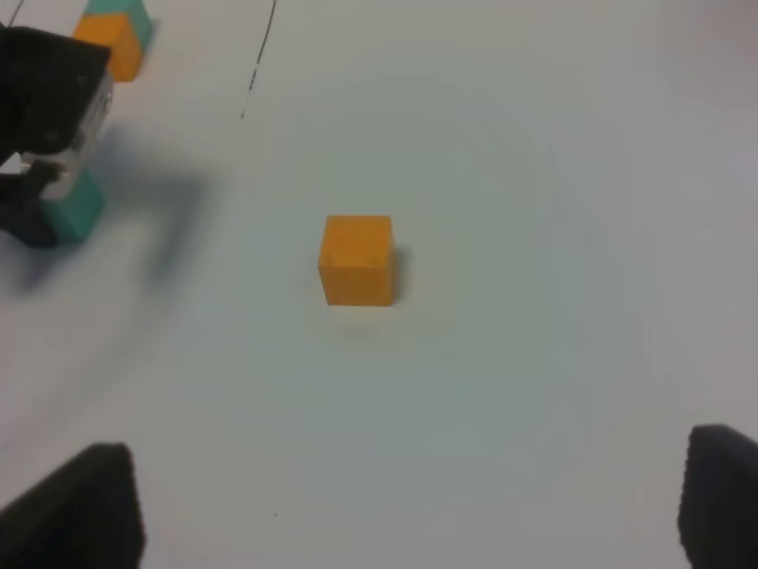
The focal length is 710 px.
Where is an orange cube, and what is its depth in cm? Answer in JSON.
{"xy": [357, 260], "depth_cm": 41.0}
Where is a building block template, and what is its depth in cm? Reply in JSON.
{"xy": [116, 29], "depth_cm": 58.3}
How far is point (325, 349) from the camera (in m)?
0.423
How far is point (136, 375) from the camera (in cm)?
42.2
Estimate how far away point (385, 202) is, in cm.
49.5
